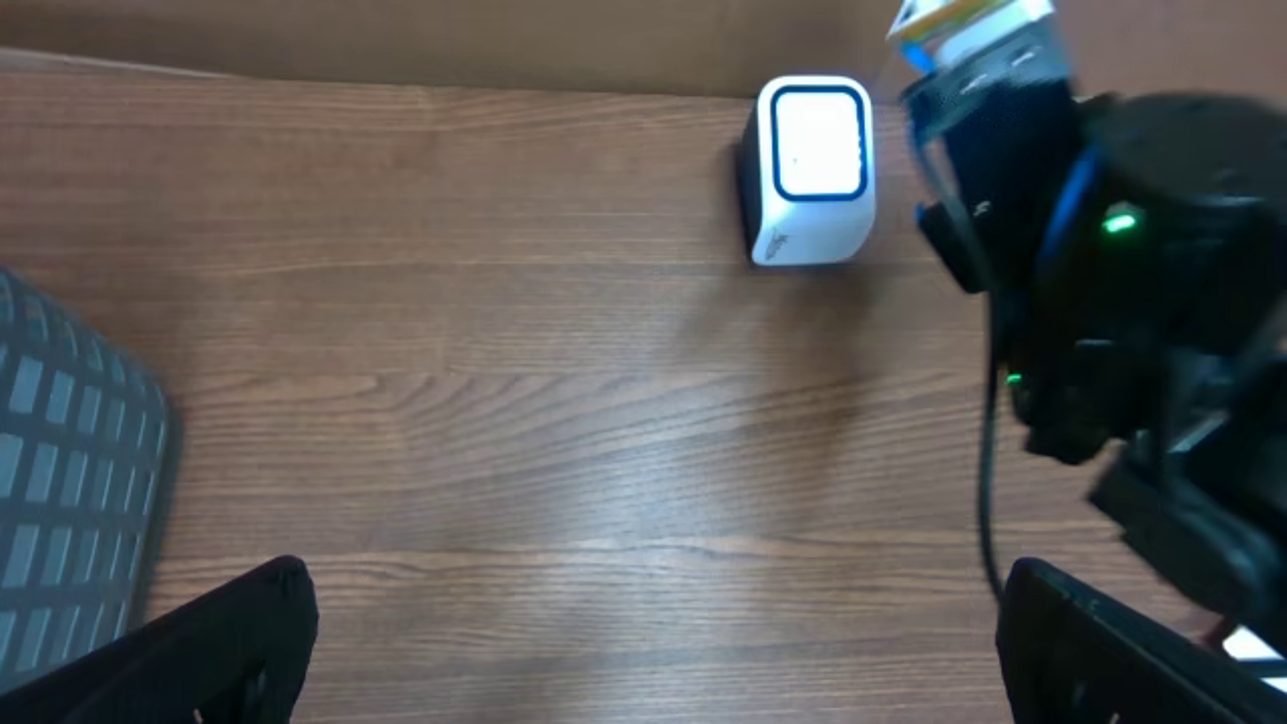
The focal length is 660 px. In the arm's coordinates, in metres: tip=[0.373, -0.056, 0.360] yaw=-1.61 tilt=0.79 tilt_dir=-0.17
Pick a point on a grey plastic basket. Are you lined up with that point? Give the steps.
Grey plastic basket: pixel (87, 419)
Going straight down, the gripper lands at: (570, 585)
Gap right in the picture ≈ -0.251 m
Gap up in the picture ≈ 0.076 m
Picture right, in the arm's axes = (cos(yaw), sin(yaw)) = (cos(-1.61), sin(-1.61)) = (-0.039, -0.999)
Picture up, in the arm's axes = (-sin(yaw), cos(yaw)) = (0.999, -0.039)
Move = gap right × picture right + gap up × picture up = -0.251 × (-0.039, -0.999) + 0.076 × (0.999, -0.039) = (0.086, 0.248) m
New position = tip + move = (0.373, -0.056) + (0.086, 0.248) = (0.459, 0.192) m
Length of the move = √(0.086² + 0.248²) = 0.262 m
Lined up (within 0.02 m)? 0.262 ≥ 0.02, so no
